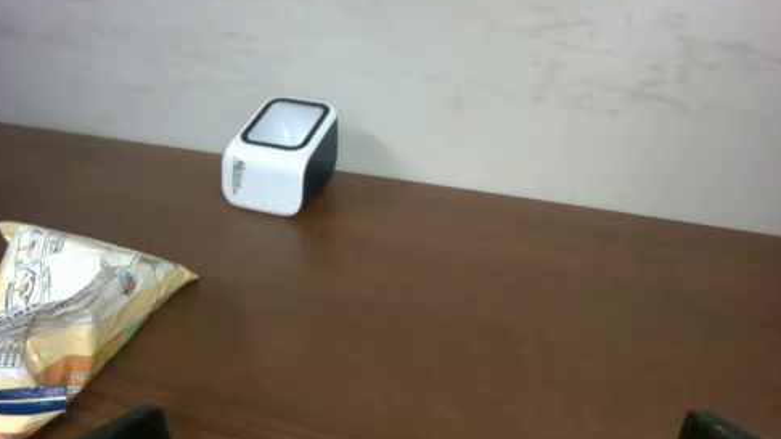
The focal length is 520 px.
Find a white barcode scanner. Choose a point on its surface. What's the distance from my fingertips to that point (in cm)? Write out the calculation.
Where the fingertips would meet: at (420, 434), depth ≈ 9.5 cm
White barcode scanner: at (282, 153), depth ≈ 51.7 cm
Ahead = object depth - fingertip depth = 51.7 - 9.5 = 42.2 cm
Right of the fingertips ≈ -13.8 cm
Down from the fingertips ≈ -12.3 cm
Distance = sqrt(ahead^2 + right^2 + down^2) = sqrt(42.2^2 + (-13.8)^2 + (-12.3)^2) = 46.1 cm
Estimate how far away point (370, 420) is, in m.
0.317
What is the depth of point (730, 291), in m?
0.481
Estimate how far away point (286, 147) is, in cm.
52.8
